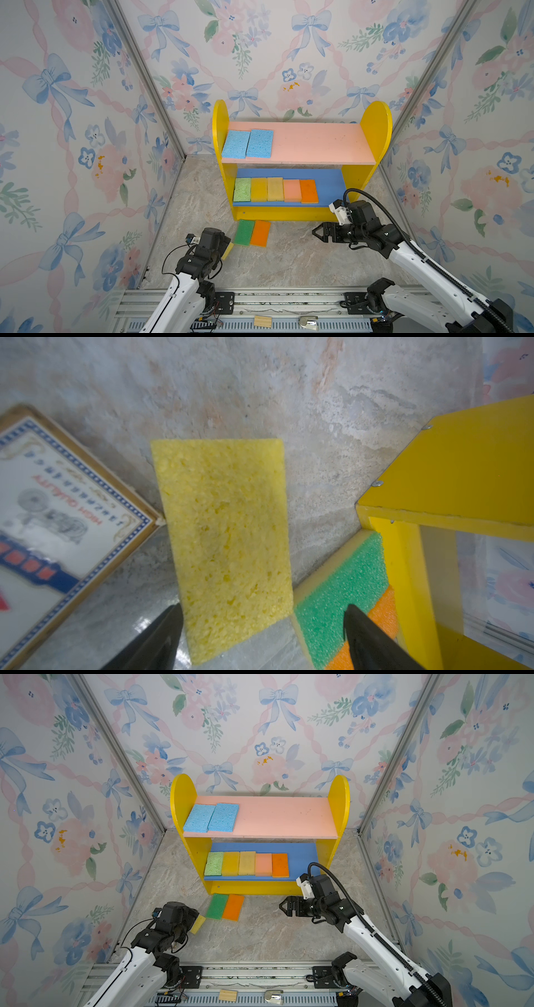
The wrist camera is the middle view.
The longest visible dimension of the yellow sponge at (x=228, y=538) is 11.9 cm.
Side to side, the width of the yellow sponge at (x=228, y=538) is about 7.3 cm.
The 3D distance between the yellow sponge at (x=228, y=538) and the flat printed box at (x=58, y=515) comes to 7.1 cm.
